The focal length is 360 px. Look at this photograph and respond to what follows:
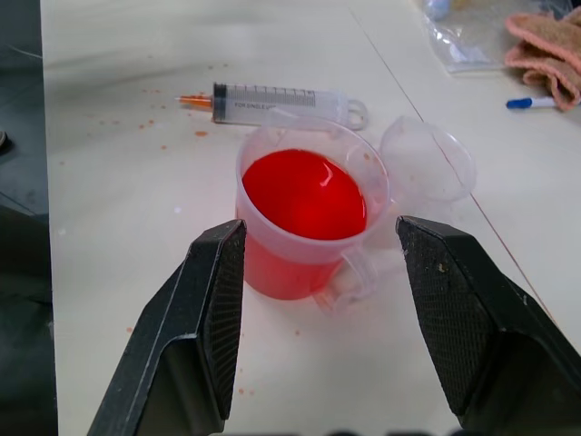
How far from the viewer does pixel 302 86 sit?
412mm

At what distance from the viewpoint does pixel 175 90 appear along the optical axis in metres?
0.375

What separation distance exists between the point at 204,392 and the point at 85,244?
25.8 cm

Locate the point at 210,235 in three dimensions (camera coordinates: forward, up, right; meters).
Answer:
(0.081, -0.004, -0.017)

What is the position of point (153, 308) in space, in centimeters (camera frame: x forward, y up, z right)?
(6.5, -1.6, -2.4)

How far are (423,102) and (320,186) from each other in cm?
27.3

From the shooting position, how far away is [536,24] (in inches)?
19.25

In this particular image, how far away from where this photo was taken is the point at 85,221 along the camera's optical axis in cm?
28.9

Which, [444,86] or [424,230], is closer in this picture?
[424,230]

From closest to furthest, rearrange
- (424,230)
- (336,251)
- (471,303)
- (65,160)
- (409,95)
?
(471,303) → (424,230) → (336,251) → (65,160) → (409,95)

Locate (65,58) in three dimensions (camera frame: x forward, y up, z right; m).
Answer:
(0.373, 0.165, -0.229)

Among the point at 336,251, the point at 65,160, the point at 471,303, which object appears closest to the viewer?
the point at 471,303

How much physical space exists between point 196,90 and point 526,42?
0.457m

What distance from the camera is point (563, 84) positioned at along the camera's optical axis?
0.466 metres

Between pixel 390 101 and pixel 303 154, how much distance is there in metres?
0.237

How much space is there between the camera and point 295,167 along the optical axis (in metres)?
0.243

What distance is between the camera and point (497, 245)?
349 millimetres

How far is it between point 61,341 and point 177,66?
0.958ft

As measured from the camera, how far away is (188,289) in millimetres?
67

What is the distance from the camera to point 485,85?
19.06 inches

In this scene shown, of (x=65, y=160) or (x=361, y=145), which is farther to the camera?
(x=65, y=160)

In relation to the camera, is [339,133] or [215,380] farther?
[339,133]
